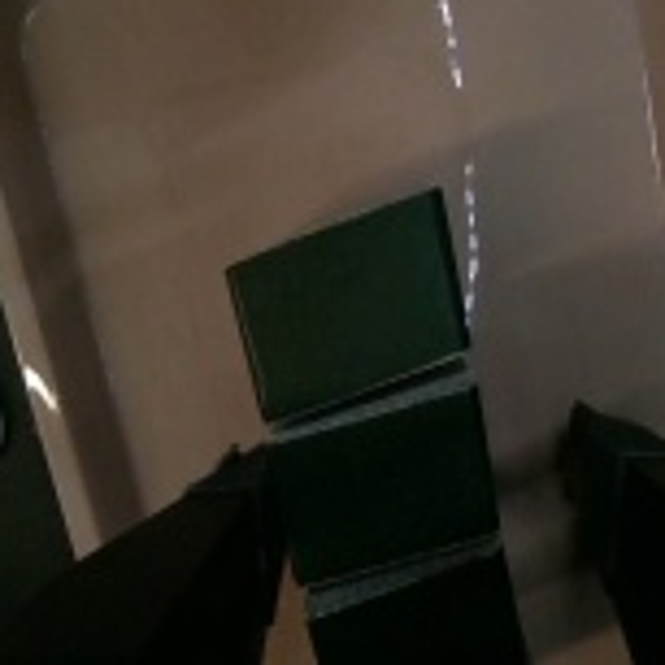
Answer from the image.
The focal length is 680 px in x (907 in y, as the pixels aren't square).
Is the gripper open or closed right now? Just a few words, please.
It's open
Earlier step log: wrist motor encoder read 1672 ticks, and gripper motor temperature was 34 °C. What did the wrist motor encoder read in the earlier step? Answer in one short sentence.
The wrist motor encoder read 1672 ticks.
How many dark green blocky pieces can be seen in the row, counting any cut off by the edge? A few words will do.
Three pieces
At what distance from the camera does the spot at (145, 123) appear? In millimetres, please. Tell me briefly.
The depth is 150mm.
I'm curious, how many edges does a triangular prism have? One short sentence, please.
A triangular prism has nine edges.
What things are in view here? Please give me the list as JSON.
["dark green blocky pieces", "pale translucent tray or container", "black gripper fingers"]
